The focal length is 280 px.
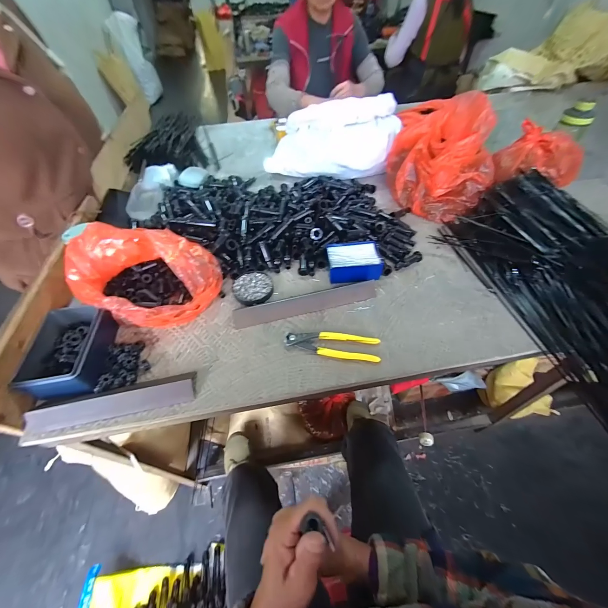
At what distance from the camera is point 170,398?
0.444 meters

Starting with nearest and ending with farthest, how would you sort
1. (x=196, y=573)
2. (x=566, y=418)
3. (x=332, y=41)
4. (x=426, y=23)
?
(x=196, y=573), (x=566, y=418), (x=332, y=41), (x=426, y=23)

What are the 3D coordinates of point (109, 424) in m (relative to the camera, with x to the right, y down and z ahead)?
(-0.302, 0.186, 0.431)

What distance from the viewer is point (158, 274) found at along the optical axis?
22.78 inches

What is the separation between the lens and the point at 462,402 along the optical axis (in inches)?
46.94

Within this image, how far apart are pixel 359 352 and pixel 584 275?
0.461 m

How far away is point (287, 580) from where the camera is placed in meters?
0.237

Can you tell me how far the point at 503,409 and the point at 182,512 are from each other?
1.194 metres

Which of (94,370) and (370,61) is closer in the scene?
(94,370)

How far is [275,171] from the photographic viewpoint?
2.959 ft

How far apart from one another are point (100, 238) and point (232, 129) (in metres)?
0.898

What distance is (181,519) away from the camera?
1.003 metres

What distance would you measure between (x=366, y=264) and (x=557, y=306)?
1.167ft

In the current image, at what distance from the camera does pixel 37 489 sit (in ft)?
3.650

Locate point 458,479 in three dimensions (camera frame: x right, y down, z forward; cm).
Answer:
(57.2, 65.0, 103.1)

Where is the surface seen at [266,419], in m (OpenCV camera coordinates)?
(-0.146, 0.443, 1.073)

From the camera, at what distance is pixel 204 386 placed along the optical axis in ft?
1.501

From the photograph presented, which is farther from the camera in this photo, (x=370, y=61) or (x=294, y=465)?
(x=370, y=61)

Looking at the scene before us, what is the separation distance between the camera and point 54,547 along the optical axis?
99.8cm

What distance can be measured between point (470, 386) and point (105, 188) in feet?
4.195

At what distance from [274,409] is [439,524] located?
672mm

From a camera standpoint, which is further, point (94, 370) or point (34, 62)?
point (34, 62)

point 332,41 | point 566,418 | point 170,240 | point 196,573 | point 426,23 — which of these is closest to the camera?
point 170,240
